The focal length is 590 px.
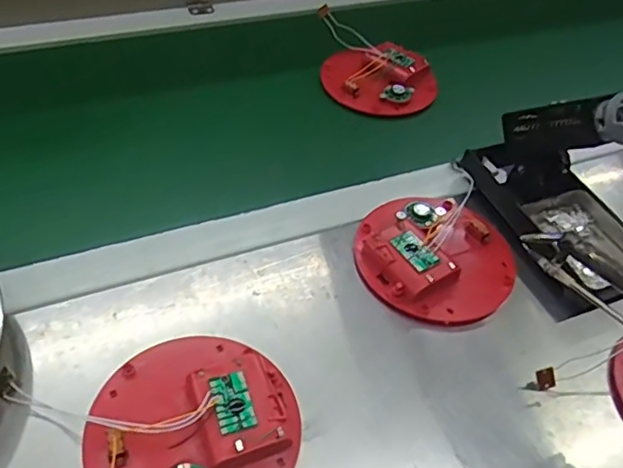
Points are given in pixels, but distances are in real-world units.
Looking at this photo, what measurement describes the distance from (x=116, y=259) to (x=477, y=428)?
279 millimetres

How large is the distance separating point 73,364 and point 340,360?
0.562ft

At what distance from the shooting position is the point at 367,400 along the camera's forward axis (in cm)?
37.5

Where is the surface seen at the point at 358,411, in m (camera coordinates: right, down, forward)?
(0.030, 0.111, 0.368)

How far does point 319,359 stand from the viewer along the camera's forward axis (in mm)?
388

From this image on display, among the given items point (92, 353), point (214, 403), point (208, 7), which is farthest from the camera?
point (208, 7)

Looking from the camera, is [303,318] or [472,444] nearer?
[472,444]

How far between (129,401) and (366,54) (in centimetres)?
45.1

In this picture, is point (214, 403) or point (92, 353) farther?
point (92, 353)

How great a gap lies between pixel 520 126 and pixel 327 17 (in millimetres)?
340

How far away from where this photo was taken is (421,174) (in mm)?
540

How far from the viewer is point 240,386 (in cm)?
34.6

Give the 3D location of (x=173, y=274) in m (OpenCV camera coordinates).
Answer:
(-0.101, 0.030, 0.428)

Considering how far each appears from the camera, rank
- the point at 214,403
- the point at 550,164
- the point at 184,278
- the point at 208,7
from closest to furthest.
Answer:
1. the point at 214,403
2. the point at 184,278
3. the point at 550,164
4. the point at 208,7

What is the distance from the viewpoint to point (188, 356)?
0.38 m

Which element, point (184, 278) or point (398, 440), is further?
point (184, 278)

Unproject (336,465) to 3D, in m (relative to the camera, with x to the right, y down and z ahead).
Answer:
(0.015, 0.136, 0.346)

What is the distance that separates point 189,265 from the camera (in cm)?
44.4

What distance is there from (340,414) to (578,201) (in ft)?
0.95

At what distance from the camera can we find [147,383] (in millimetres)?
361

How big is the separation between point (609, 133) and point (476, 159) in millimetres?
126

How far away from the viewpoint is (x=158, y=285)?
0.42 m

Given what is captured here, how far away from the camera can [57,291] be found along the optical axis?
41.1cm
